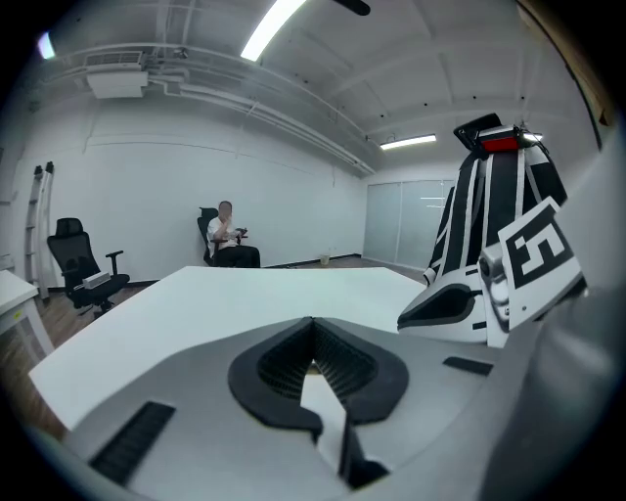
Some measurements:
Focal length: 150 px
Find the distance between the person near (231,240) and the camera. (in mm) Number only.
1877
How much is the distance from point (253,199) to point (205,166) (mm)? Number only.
931
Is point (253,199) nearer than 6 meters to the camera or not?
Yep.
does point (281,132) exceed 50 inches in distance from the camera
Yep.
